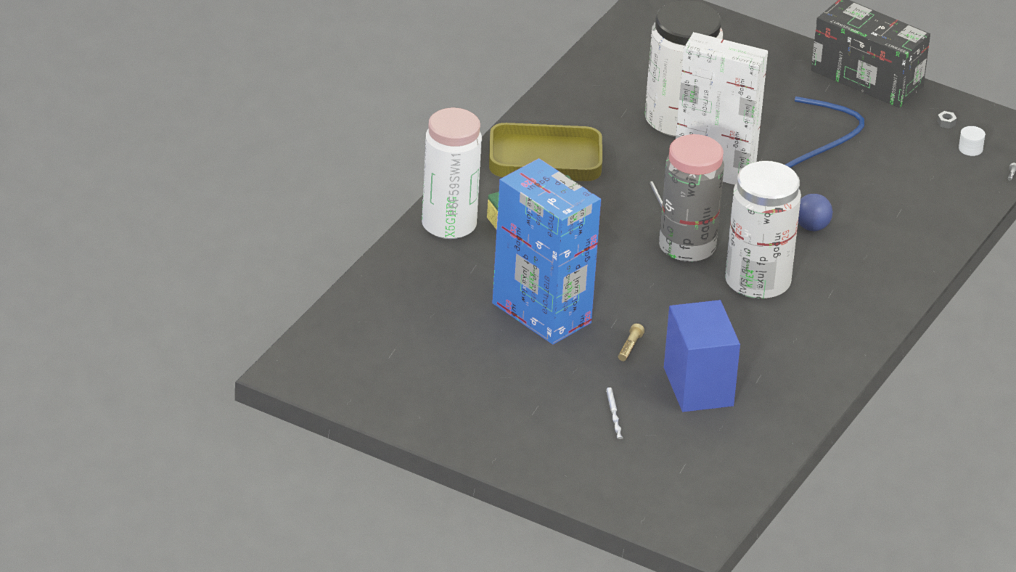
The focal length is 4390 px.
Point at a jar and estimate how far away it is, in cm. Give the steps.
Position in the image: (691, 198)
Edge pixels: (686, 261), (697, 134)
Apparent span = sqrt((697 - 686)**2 + (261 - 134)**2) = 127 px
Physical span ~ 14.8 cm
Distance from the camera = focal length * physical span / apparent span = 4390 * 14.8 / 127 = 511.6 cm
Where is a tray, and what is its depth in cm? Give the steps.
Position in the image: (548, 146)
Edge pixels: (489, 148), (601, 154)
Apparent span = sqrt((601 - 489)**2 + (154 - 148)**2) = 112 px
Physical span ~ 13.1 cm
Distance from the camera = focal length * physical span / apparent span = 4390 * 13.1 / 112 = 513.5 cm
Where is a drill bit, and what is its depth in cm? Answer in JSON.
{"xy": [614, 411], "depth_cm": 473.3}
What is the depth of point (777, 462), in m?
4.69
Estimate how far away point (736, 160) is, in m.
5.06
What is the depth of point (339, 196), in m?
6.54
